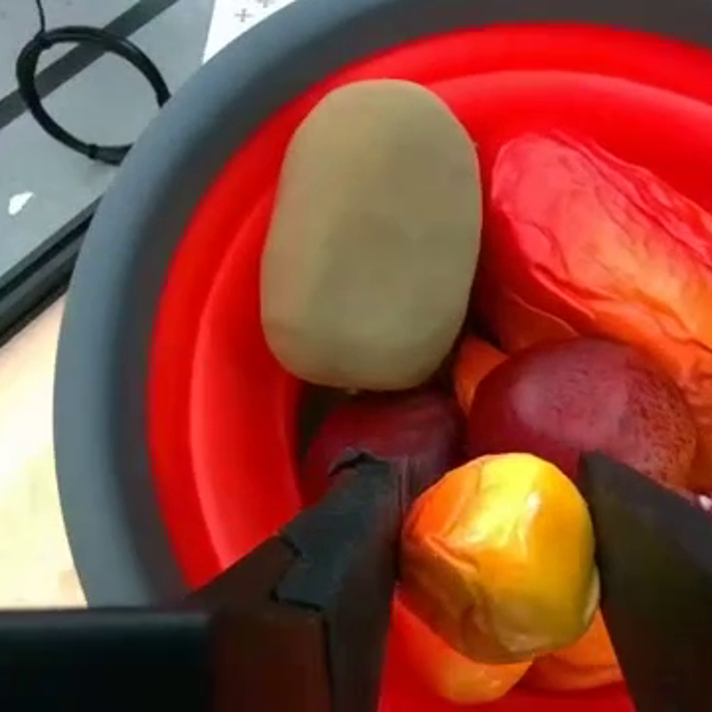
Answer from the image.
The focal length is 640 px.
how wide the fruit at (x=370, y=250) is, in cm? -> 4.5 centimeters
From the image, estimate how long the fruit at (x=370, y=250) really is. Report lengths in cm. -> 6.5 centimeters
